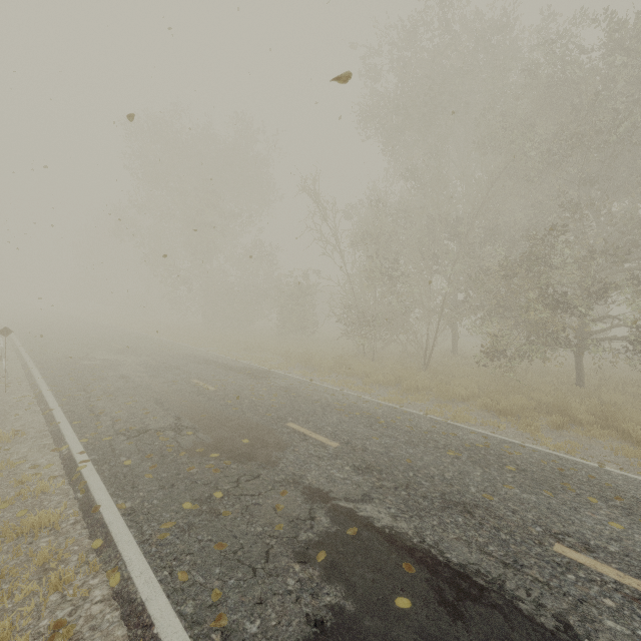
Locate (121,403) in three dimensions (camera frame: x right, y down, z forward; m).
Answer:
(-5.15, 2.14, 8.30)

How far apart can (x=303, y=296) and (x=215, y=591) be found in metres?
20.6

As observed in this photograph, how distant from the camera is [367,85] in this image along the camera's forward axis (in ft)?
63.7

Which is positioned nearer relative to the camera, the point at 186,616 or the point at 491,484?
the point at 186,616

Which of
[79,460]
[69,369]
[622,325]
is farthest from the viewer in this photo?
[622,325]

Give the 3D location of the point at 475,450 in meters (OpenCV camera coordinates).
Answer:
(3.15, 2.64, 6.53)

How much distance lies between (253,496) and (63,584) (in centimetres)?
214

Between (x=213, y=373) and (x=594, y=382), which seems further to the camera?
(x=594, y=382)

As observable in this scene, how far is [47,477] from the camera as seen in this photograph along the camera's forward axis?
517 cm

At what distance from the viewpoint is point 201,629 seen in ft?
9.13

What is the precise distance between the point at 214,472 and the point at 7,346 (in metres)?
18.8

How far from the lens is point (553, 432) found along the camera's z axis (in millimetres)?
8453

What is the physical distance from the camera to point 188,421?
723 cm

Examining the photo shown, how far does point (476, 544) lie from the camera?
12.5ft

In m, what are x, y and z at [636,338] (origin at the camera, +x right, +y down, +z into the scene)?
(10.61, 0.59, 10.77)

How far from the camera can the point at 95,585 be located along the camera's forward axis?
328cm

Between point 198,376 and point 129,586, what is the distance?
28.0ft

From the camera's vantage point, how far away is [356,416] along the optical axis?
8.13 metres

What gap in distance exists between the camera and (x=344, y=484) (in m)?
4.96

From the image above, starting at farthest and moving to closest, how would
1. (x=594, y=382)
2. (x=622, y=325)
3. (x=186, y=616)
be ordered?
(x=594, y=382), (x=622, y=325), (x=186, y=616)

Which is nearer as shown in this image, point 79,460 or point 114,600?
point 114,600

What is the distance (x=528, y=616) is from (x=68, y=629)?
4.09 meters

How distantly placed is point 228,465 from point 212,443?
3.11 feet
